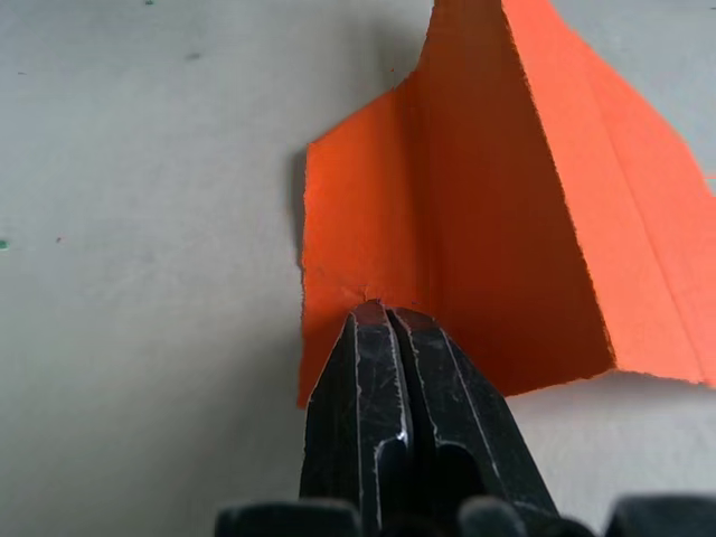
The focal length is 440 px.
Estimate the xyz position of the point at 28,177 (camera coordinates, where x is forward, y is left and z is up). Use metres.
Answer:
(0.126, 0.096, 0.026)

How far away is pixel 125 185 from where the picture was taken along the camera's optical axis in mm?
127

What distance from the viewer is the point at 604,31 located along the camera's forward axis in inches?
6.79

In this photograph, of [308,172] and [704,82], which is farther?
[704,82]

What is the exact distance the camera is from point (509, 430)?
0.063 metres

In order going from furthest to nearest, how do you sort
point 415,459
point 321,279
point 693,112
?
point 693,112
point 321,279
point 415,459

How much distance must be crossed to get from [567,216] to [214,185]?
0.096m

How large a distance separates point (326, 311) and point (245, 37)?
0.371 ft

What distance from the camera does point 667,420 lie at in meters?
0.101

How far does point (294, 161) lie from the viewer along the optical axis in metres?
0.134

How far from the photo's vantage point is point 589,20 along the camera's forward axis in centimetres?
17.5

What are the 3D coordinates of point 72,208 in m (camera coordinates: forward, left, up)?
(0.122, 0.081, 0.016)

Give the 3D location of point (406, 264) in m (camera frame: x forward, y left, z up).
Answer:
(0.116, -0.013, 0.000)

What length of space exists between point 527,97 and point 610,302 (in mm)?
46

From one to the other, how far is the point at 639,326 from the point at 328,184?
84mm

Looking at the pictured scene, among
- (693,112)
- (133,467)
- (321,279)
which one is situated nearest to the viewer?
(133,467)

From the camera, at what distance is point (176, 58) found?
152 mm

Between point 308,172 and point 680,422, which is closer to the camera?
point 680,422

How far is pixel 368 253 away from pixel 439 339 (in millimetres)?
44

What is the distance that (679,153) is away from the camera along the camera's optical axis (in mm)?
138

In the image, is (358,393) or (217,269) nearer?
(358,393)

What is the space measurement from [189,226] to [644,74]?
170 millimetres

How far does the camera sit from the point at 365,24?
0.170 metres
